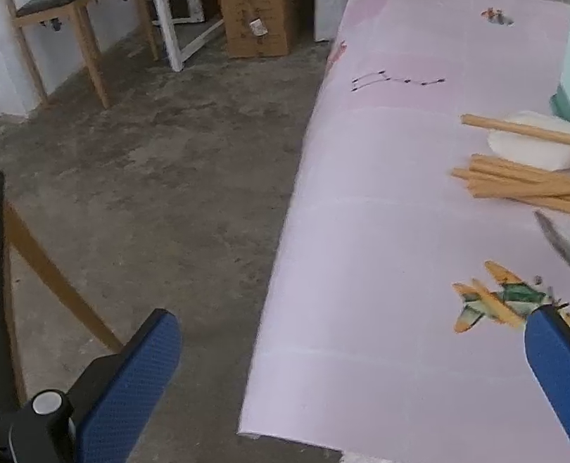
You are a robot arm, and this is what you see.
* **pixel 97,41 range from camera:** 164.6 cm
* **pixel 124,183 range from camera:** 108.0 cm
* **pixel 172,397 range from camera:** 69.8 cm
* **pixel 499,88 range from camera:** 32.1 cm
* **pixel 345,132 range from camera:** 31.0 cm
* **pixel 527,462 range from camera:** 14.3 cm
